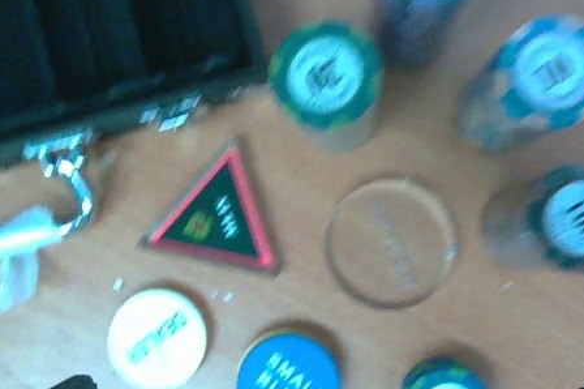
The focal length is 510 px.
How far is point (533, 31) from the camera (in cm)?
18.1
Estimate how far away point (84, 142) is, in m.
0.232
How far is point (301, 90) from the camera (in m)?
0.184
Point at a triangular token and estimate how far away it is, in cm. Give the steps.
Location: (215, 225)
Edge pixels: (209, 259), (236, 140)
Size in the image = √((236 - 209)² + (259 - 140)²) = 122 px
True size ≈ 5.9 cm
Depth = focal length · true size / size in the image = 510 · 5.9 / 122 = 24.7 cm
